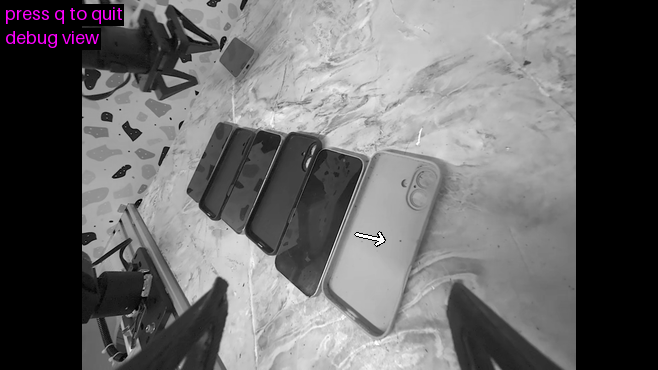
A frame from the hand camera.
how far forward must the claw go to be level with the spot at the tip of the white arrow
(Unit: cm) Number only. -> 10.1
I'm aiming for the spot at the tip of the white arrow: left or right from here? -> right
